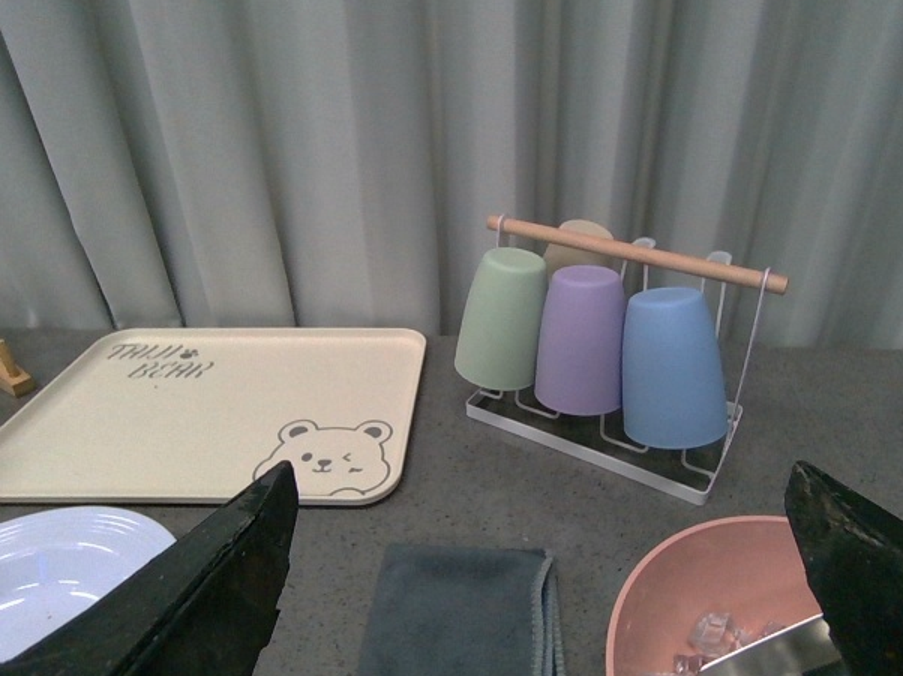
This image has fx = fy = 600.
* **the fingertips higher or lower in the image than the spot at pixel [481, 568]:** higher
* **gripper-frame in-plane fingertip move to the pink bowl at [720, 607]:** right by 13.1 cm, then down by 23.6 cm
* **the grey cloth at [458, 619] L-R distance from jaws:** left by 2.3 cm
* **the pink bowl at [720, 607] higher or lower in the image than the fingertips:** lower
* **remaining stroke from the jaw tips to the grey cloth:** 16.3 cm
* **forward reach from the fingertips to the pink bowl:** 14.6 cm
